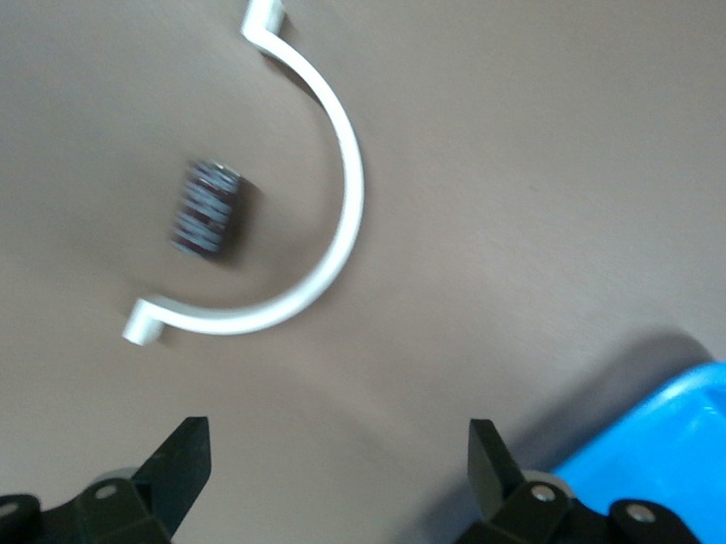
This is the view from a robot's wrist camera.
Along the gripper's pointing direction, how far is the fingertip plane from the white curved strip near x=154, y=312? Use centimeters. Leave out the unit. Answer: 8.0
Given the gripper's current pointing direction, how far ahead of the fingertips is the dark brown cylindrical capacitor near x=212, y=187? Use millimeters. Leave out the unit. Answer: 69
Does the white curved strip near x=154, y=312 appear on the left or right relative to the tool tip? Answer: left
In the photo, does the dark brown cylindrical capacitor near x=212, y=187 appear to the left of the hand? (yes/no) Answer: Yes
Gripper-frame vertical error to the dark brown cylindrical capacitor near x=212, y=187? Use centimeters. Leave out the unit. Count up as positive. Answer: 10.2
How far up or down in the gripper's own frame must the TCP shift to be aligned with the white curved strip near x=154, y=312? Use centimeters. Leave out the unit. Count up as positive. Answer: 3.6
